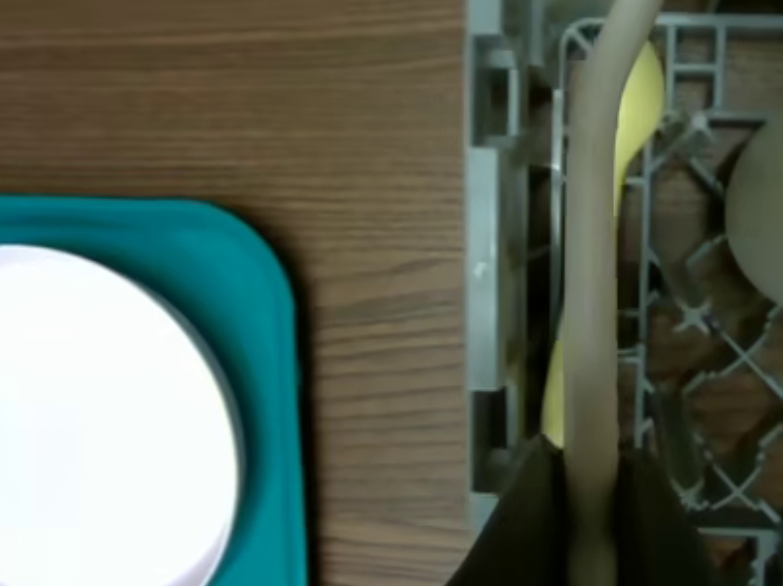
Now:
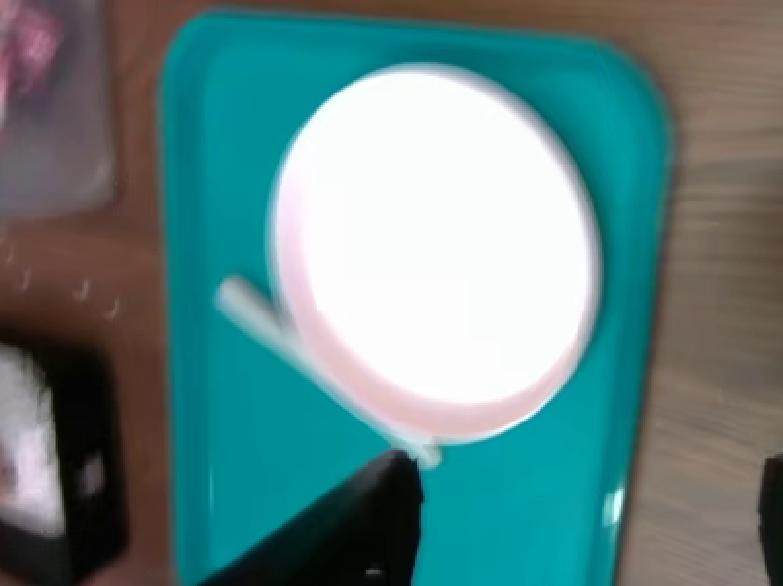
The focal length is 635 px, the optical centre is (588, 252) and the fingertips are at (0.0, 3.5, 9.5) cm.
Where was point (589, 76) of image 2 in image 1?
[204, 236]
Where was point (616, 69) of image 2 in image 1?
[233, 228]
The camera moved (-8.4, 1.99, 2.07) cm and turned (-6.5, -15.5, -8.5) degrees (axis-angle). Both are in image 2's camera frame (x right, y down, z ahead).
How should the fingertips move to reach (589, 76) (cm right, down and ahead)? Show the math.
In image 1: (204, 236)
Lens distortion: small
Without the rotation = (204, 236) rotated by (6.5, 15.5, 8.5) degrees = (417, 130)
Parallax in x = 417 - 589 = -172 px
Pixels from centre = 417 - 588 = -171 px
Depth = (focal length × move right - pixels from centre × move ahead) / parallax = (635 × (-8.4) - (-171) × 2.07) / (-172) = (-5334 - (-353.97)) / (-172) = -4980.03 / (-172) = 29.0 cm
Right of the camera = (x - centre x) × depth / focal length = (589 - 588) × 29.0 / 635 = 0.0 cm
Down from the camera = (y - centre y) × depth / focal length = (76 - 252) × 29.0 / 635 = -8.0 cm
From the fingertips = (right, down, depth) - fingertips = (0.0, -8.0, 29.0) - (0.0, 3.5, 9.5) = (0.0, -11.5, 19.5) cm
Between the fingers? no
